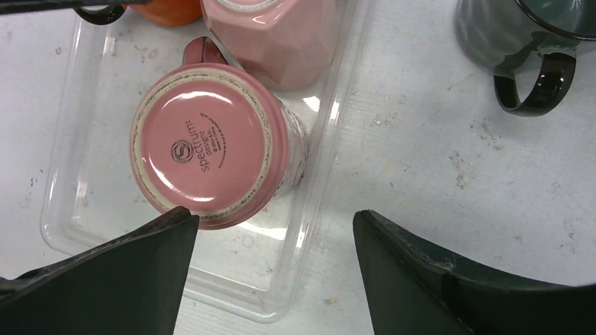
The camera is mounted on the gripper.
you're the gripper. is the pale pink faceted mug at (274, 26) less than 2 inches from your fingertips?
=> No
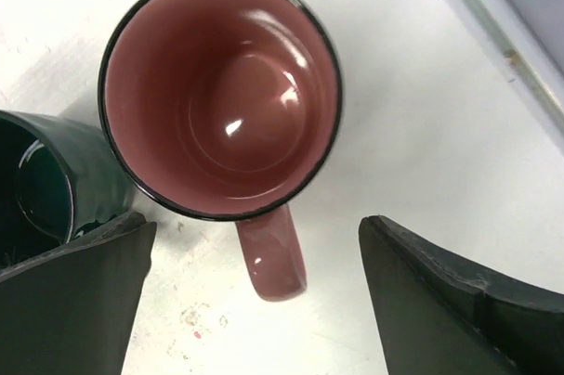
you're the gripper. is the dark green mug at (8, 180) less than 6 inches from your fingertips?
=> No
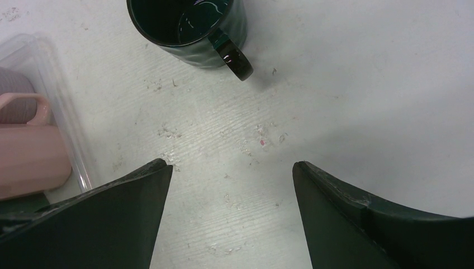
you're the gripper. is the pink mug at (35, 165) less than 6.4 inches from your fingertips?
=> No
